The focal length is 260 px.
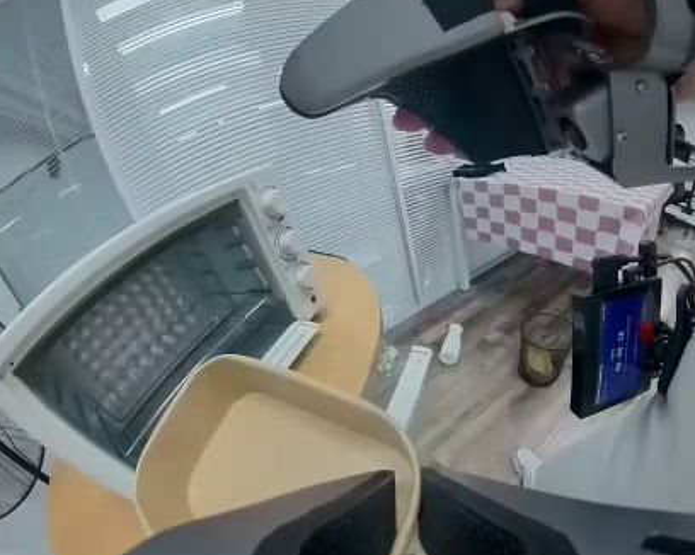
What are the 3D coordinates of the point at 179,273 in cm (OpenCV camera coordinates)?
(-34.2, -2.0, 50.3)

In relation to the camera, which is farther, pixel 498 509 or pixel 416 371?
pixel 416 371

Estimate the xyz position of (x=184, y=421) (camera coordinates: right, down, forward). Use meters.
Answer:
(-0.118, 0.092, 0.150)

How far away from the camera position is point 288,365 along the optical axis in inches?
14.45

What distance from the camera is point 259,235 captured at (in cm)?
37.9

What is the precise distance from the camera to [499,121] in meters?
0.106

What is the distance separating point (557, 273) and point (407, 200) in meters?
1.285

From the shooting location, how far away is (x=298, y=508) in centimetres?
5.9

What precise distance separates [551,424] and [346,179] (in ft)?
4.549

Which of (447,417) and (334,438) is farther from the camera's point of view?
(447,417)

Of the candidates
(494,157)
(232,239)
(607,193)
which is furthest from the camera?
(607,193)

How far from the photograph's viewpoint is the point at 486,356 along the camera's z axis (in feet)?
3.644

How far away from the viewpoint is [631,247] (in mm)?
596

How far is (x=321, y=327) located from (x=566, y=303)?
1.601 meters

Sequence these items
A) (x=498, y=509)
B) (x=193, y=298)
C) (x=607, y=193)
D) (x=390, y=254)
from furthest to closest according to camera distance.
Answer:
(x=390, y=254) → (x=607, y=193) → (x=193, y=298) → (x=498, y=509)

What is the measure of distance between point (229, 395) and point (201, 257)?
0.390 meters

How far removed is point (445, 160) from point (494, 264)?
3.057 feet

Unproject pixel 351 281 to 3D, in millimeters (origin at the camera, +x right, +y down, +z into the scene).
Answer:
(9, 9, 581)

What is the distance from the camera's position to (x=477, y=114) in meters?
0.107

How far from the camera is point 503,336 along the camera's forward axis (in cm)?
119.4

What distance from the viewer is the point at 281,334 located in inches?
17.02

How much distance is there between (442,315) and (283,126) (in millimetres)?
1285
